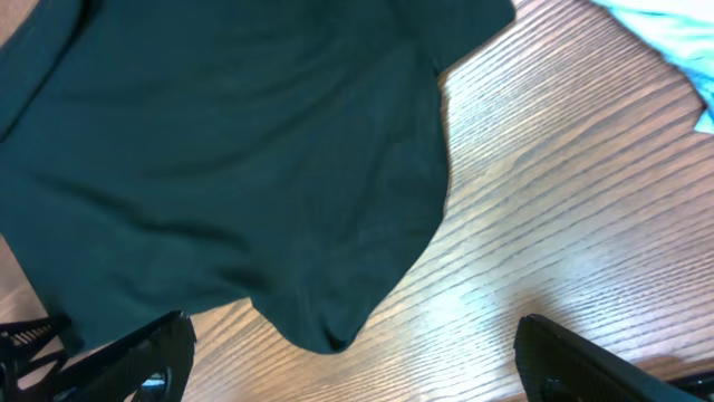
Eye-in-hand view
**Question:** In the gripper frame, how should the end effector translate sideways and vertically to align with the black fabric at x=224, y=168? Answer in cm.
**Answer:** left 12.6, then down 4.6

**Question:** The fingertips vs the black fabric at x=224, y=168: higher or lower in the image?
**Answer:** lower

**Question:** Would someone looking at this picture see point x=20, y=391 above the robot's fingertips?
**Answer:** no

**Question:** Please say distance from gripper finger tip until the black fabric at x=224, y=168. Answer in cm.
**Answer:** 28.9

